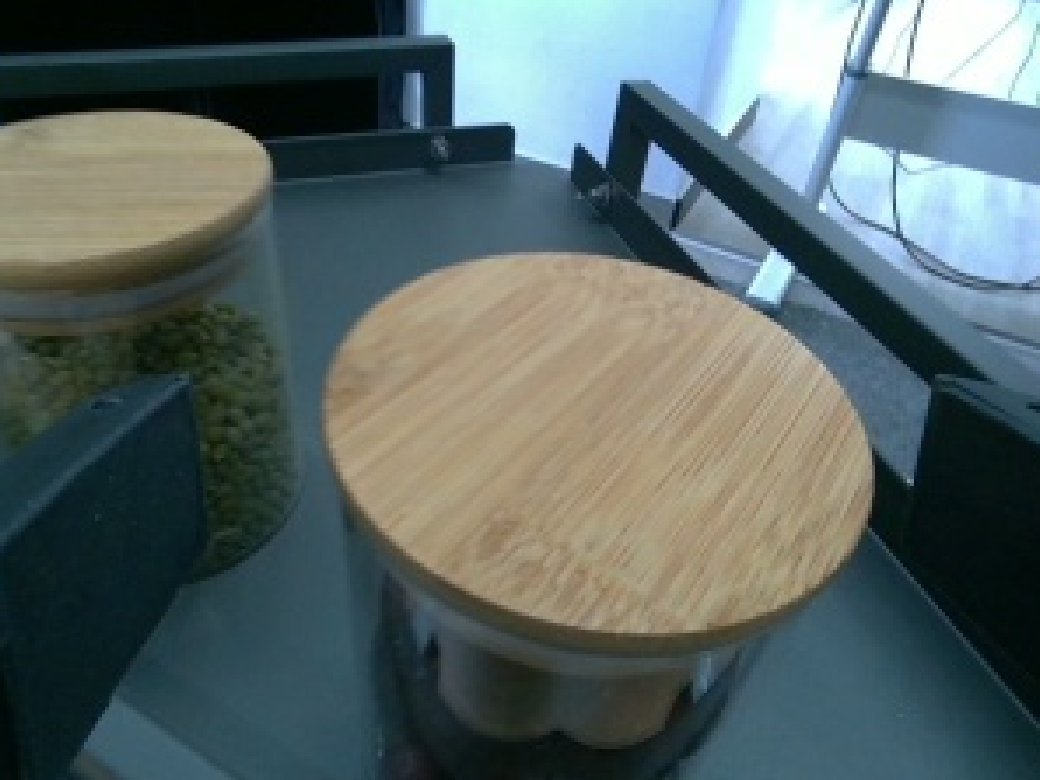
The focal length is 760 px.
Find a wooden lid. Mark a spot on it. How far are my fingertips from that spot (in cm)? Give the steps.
Where the fingertips would meet: at (545, 403), depth ≈ 11.2 cm
Wooden lid: at (597, 442), depth ≈ 8.8 cm
Ahead = object depth - fingertip depth = 8.8 - 11.2 = -2.4 cm
Right of the fingertips ≈ 0.4 cm
Down from the fingertips ≈ 0.3 cm
Total distance = √(ahead² + right² + down²) = √((-2.4)² + 0.4² + 0.3²) = 2.5 cm
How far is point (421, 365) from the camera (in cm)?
9.7
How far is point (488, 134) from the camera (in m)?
0.343
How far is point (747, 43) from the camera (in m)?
1.848
